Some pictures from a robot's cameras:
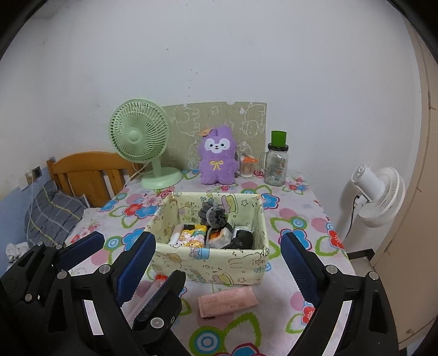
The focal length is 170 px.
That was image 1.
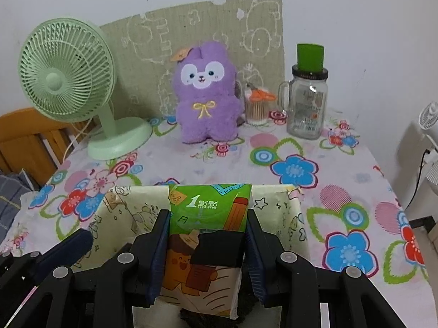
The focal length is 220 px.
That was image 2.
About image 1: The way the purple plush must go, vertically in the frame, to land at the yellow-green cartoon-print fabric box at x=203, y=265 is down.
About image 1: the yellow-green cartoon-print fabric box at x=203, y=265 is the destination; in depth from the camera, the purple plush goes closer
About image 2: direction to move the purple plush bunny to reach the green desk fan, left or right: left
